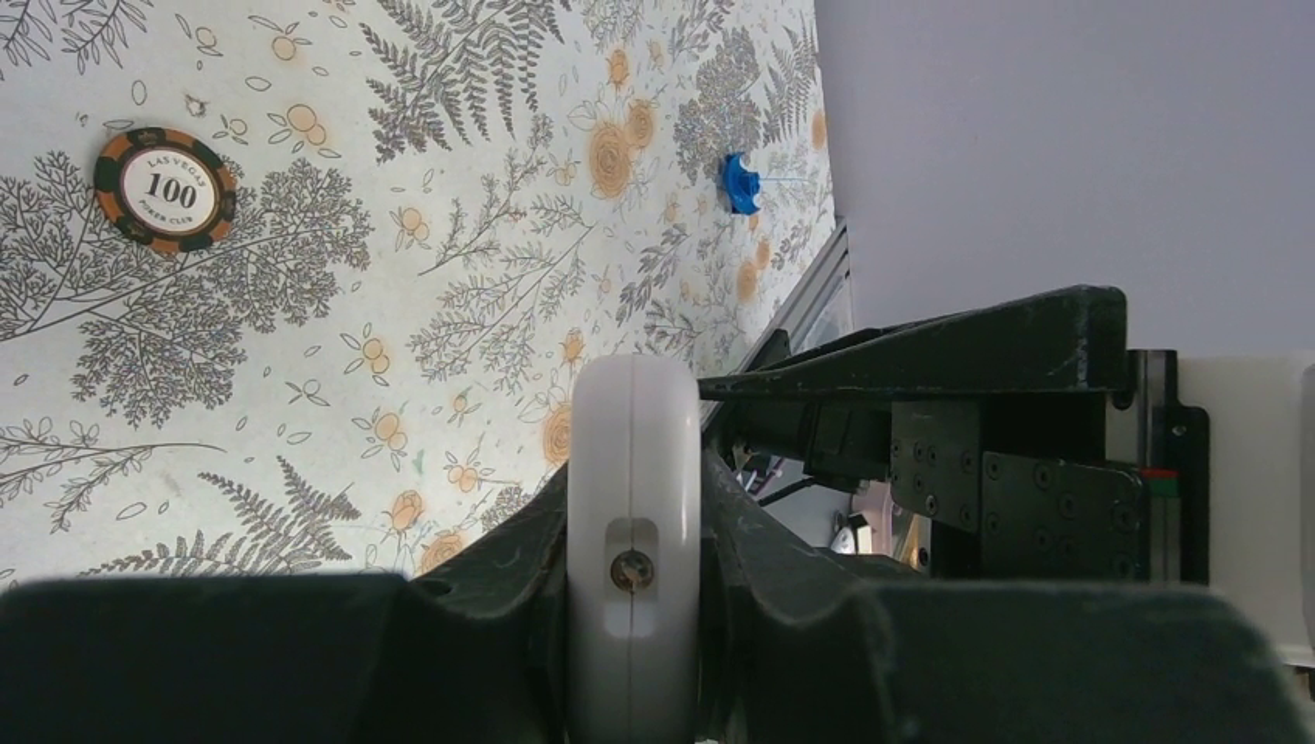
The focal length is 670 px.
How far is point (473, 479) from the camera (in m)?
0.354
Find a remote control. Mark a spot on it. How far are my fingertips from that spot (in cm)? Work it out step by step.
Where the fingertips would meet: pixel (650, 463), depth ~ 14.9 cm
Remote control: pixel (631, 451), depth ~ 8.2 cm
Forward = object depth - fingertip depth = 8.2 - 14.9 = -6.7 cm
Right of the fingertips ~ -0.1 cm
Down from the fingertips ~ -1.0 cm
Total distance = sqrt(forward**2 + right**2 + down**2) = sqrt((-6.7)**2 + (-0.1)**2 + (-1.0)**2) = 6.8 cm
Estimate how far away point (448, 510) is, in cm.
34.2
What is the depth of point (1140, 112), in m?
0.594
